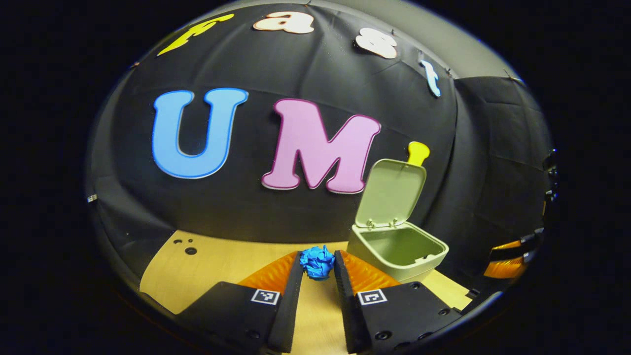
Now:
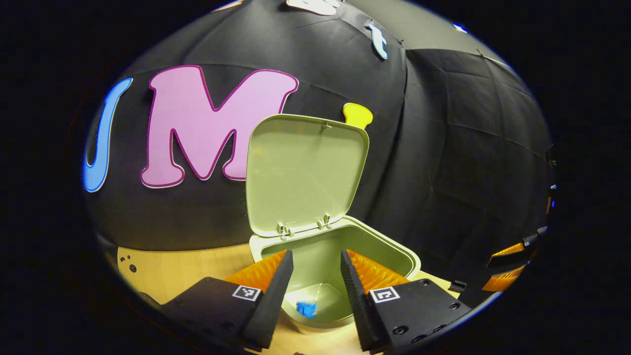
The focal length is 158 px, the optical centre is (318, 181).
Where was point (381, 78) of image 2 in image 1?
[436, 115]
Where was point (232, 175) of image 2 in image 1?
[333, 188]
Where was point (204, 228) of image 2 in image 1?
[297, 223]
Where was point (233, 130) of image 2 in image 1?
[339, 157]
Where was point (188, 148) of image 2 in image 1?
[307, 165]
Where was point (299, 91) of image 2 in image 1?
[380, 133]
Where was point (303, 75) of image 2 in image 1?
[383, 119]
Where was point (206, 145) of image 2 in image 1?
[319, 165]
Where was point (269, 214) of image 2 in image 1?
[367, 212]
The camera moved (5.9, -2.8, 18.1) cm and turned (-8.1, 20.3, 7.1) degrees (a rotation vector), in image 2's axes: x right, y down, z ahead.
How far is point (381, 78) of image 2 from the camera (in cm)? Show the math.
In image 1: (436, 115)
Lens distortion: too large to triangulate
Depth ≈ 50.3 cm
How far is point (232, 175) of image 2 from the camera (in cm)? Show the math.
In image 1: (333, 188)
Lens distortion: too large to triangulate
Depth ≈ 32.6 cm
